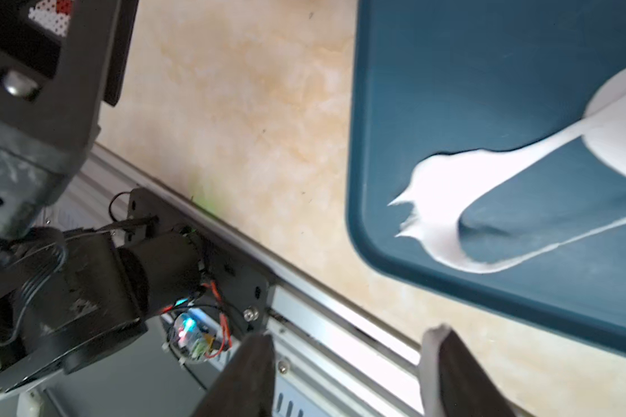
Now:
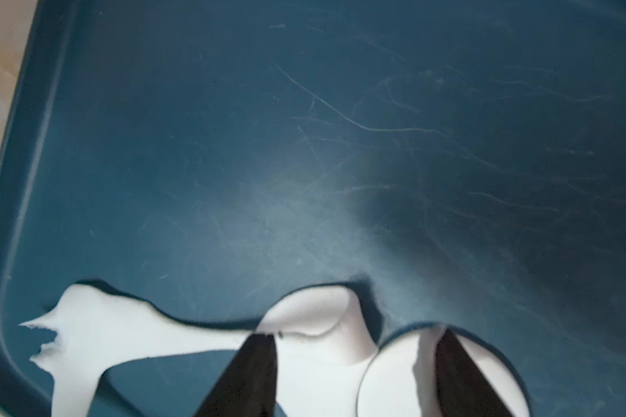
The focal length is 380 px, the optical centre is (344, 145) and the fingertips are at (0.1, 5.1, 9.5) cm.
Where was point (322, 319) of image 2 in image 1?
out of view
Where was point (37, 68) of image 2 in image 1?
[364, 31]
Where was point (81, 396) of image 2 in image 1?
[447, 241]
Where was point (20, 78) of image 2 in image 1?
[356, 43]
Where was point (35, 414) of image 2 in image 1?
[413, 272]
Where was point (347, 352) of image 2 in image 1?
out of view
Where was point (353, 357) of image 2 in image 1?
out of view
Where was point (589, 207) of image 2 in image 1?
out of view
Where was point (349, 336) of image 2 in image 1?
out of view
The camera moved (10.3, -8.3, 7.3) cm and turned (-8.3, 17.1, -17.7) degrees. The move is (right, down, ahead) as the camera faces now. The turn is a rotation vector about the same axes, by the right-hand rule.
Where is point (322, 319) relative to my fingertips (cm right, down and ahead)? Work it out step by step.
Same point in image 1: out of view, so can't triangulate
Depth by eye: about 14.8 cm
Right of the camera: about -0.9 cm
Down from the camera: about 6.3 cm
Offset = (right, down, depth) - fingertips = (-0.9, 6.3, 14.8) - (0.1, 5.1, 9.5) = (-1.0, 1.2, 5.3) cm
Between the fingers? no
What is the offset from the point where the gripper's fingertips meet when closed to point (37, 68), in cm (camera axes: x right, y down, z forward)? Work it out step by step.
Same point in image 1: (364, 31)
Lens distortion: small
With the camera's turn undone = (364, 31) rotated by (8.3, -17.1, 17.7) degrees = (294, -40)
Parallax in x = 294 - 37 = 257 px
Pixels from centre = 294 - 344 = -50 px
Depth = (focal length * move right - pixels from centre * move ahead) / parallax = (380 * 10.3 - (-50) * 7.3) / 257 = (3914 - (-365)) / 257 = 4279 / 257 = 16.6 cm
Right of the camera: about -13.5 cm
Down from the camera: about -3.2 cm
Offset = (right, down, depth) - fingertips = (-13.5, -3.2, 16.6) - (0.1, 5.1, 9.5) = (-13.6, -8.3, 7.1) cm
Between the fingers? no
